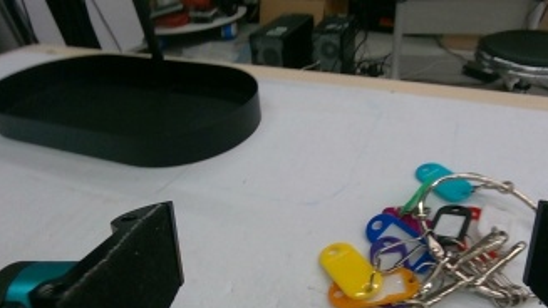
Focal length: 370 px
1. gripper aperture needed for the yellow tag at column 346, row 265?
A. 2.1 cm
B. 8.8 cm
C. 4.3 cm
A. 2.1 cm
